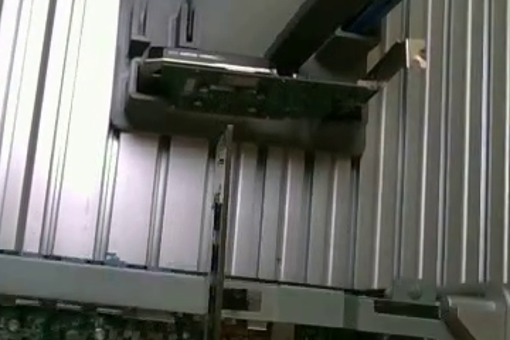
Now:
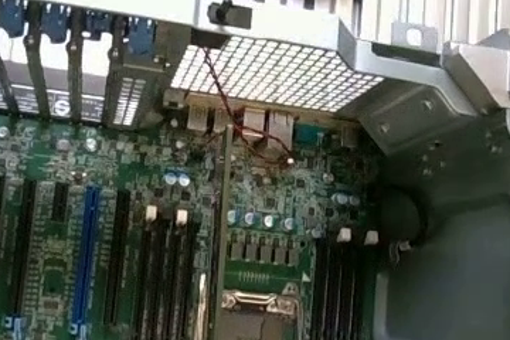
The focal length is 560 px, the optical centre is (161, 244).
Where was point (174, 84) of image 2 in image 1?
hidden
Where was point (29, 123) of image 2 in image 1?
[39, 315]
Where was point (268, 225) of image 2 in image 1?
out of view
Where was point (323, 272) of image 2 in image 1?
out of view
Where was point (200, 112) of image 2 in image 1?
hidden
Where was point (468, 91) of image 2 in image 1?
out of view
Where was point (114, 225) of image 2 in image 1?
out of view
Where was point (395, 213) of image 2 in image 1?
out of view
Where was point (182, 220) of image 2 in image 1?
out of view
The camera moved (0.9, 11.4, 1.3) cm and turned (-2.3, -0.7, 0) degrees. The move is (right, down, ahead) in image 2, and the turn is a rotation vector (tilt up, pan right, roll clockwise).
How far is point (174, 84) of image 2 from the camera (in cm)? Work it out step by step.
Same point in image 1: hidden, so can't triangulate
Depth by eye ~ 34.8 cm
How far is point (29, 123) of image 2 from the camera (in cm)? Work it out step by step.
Same point in image 1: (39, 315)
Lens distortion: small
Corrected for the turn = (39, 315) rotated by (2.3, 0.7, 0) degrees = (47, 292)
Parallax in y = 292 - 123 = 169 px
Pixels from centre = 292 - 244 = 48 px
Depth = (focal length * move down - pixels from centre * move ahead) / parallax = (560 * 11.4 - 48 * 1.3) / 169 = (6384 - 62.4) / 169 = 6321.6 / 169 = 37.4 cm
